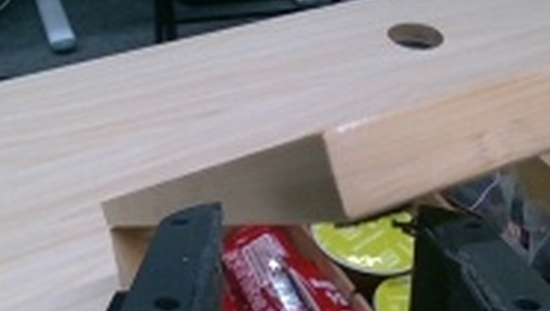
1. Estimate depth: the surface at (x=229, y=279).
0.3 m
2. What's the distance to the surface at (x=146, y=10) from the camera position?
2.1 m
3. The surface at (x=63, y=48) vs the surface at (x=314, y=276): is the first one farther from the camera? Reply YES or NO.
YES
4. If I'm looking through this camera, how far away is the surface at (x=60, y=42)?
1.8 m
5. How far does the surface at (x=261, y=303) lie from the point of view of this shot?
0.3 m
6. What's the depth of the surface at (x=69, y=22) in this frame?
2.0 m
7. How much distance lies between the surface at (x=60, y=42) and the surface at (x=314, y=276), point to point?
1.7 m
